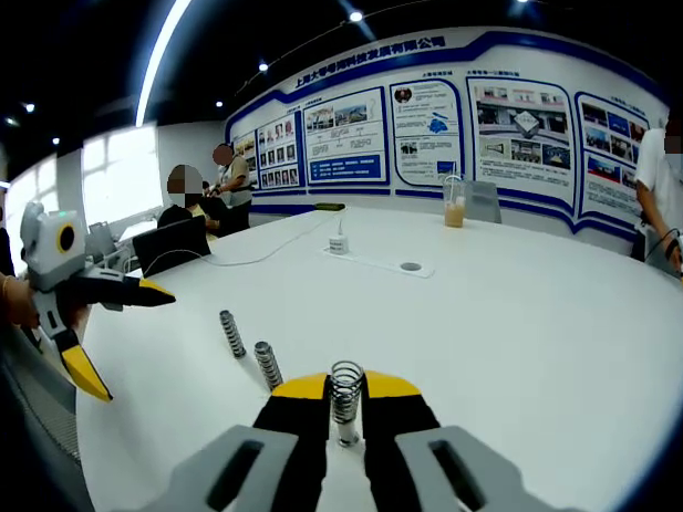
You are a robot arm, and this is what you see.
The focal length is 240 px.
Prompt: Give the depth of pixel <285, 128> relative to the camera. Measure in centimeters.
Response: Close to 290.2 centimeters.

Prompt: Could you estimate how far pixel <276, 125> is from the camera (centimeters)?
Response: 299.2 centimeters or so.

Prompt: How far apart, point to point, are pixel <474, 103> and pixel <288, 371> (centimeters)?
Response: Somewhere around 220.7 centimeters.

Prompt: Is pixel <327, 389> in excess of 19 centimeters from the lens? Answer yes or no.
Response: no

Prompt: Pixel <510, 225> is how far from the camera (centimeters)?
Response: I'd estimate 160.5 centimeters.

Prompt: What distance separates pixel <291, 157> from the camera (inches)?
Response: Approximately 117.9 inches.

